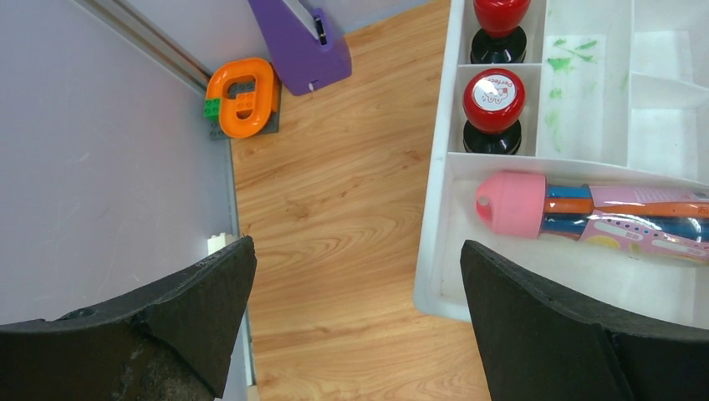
Input: With the least rotation, the arm should get the pink cap located at column 510, row 195 off the edge of the image. Should the camera yaw right or left?
Output: left
Input: To bring the purple stapler into the middle of the view after focusing on the pink cap located at column 510, row 195, should I tell the operator to pan right or left?
Output: left
Input: Relative to the pink cap located at column 510, row 195, does the purple stapler belong to the foreground or the background of the shot?
Output: the background
Input: If only the gripper can be moved, which way, right or left, should it go in the camera image to line up with the purple stapler?
Output: left
